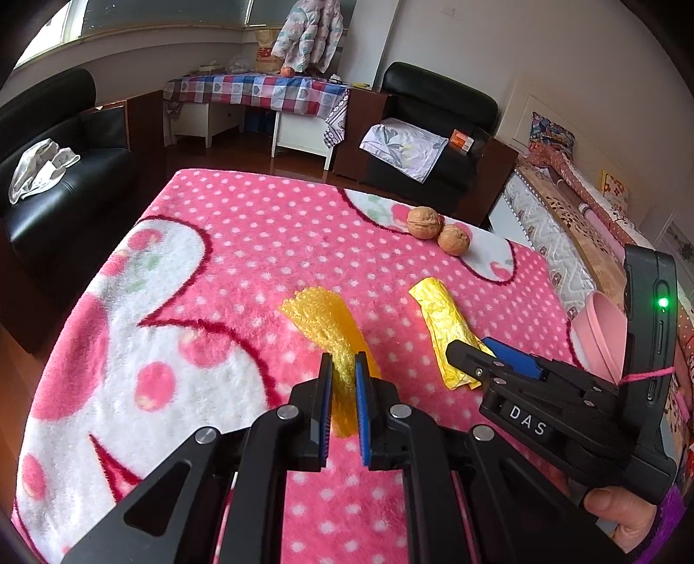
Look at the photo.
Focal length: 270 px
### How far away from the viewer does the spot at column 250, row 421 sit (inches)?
5.1 inches.

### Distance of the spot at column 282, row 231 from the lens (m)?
0.240 meters.

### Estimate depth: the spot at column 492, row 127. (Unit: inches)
53.9 inches.

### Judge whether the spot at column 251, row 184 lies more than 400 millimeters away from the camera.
No.

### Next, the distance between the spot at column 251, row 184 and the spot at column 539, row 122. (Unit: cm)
198.9 centimeters.

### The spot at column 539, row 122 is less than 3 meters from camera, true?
Yes.

